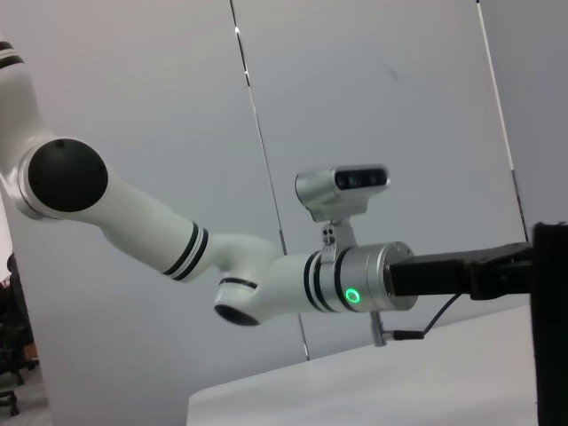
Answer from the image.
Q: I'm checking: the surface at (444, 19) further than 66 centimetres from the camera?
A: yes
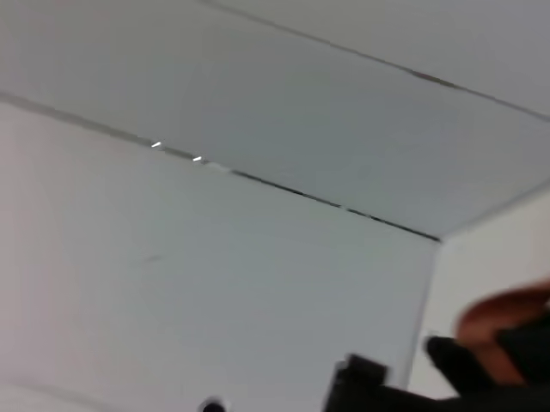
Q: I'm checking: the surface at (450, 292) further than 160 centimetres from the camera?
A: no
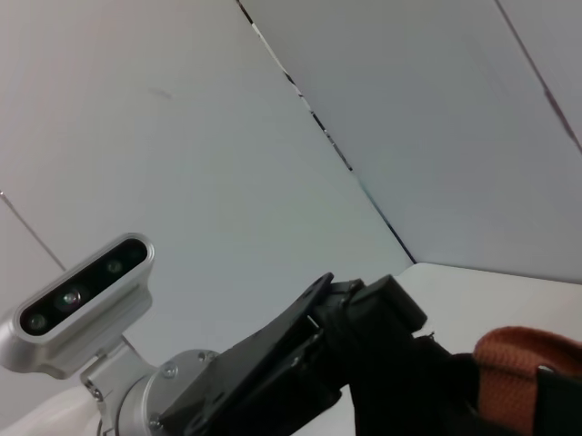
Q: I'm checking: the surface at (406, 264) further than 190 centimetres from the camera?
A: no
